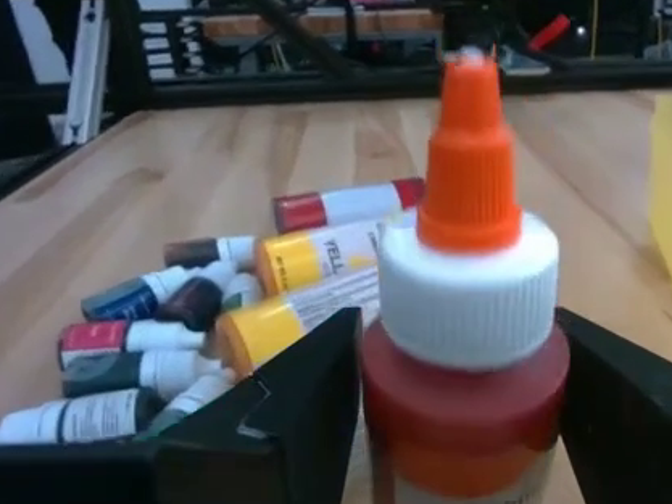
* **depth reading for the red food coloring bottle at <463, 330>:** 0.073 meters.
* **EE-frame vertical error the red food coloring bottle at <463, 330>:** 0.019 meters up.
